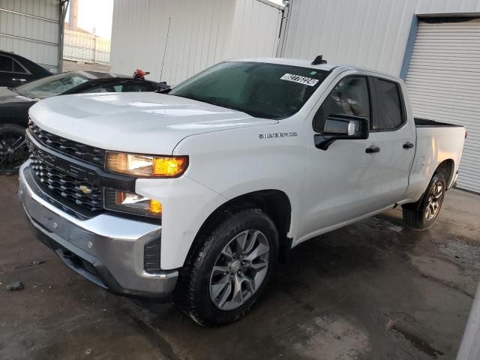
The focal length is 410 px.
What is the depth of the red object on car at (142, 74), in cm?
675.0
